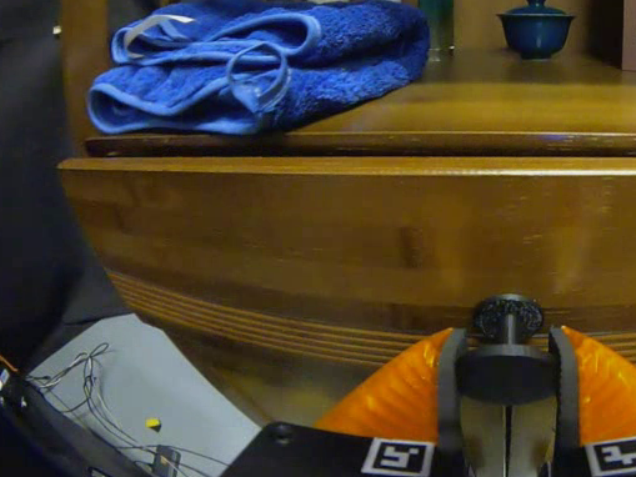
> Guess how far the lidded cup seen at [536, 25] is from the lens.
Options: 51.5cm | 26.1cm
26.1cm
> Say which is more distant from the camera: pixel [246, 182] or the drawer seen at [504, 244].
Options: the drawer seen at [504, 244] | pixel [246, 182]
pixel [246, 182]
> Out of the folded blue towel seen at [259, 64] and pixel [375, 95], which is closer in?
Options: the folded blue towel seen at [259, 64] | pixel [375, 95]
the folded blue towel seen at [259, 64]
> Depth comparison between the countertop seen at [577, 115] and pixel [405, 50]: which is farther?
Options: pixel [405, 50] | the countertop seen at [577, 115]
pixel [405, 50]
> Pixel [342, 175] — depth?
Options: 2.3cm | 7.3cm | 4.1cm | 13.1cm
13.1cm
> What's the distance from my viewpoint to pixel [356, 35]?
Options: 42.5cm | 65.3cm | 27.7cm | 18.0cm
18.0cm
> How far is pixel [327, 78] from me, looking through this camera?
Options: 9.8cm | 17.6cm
17.6cm
